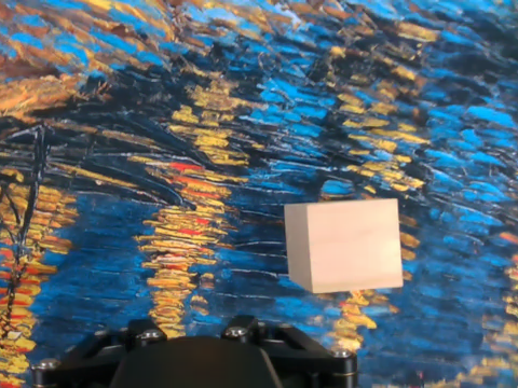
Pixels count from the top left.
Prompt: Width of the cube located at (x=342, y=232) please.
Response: It measures about 7.8 centimetres.

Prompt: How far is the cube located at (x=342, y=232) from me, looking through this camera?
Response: The camera is 32.4 centimetres from the cube located at (x=342, y=232).

